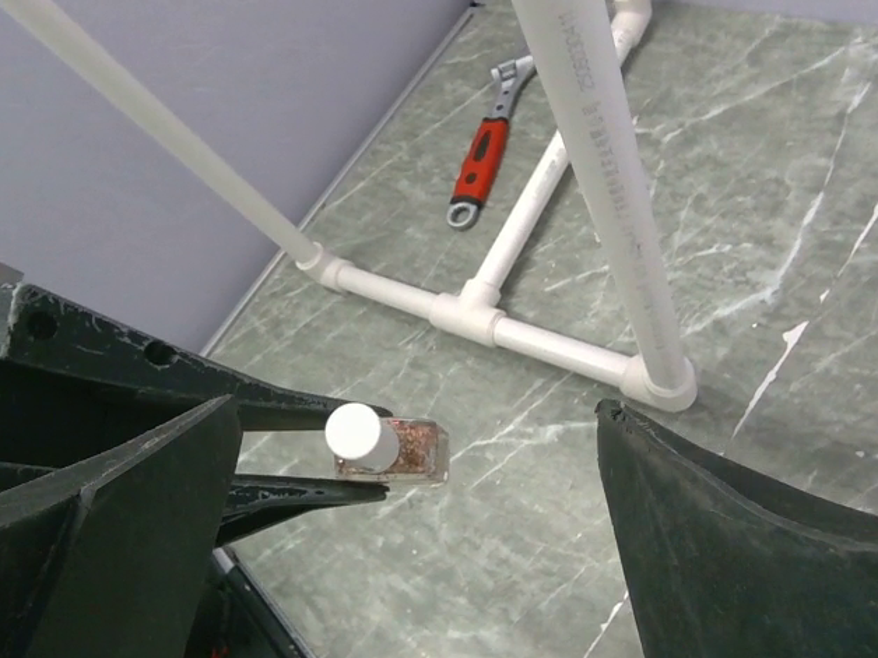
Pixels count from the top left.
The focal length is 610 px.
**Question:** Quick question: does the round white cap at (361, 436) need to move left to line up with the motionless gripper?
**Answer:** Nope

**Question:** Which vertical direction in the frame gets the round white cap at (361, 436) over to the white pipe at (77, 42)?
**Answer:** up

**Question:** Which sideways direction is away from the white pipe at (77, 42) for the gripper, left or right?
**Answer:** right

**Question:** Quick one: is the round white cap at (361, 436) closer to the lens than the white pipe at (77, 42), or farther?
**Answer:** closer

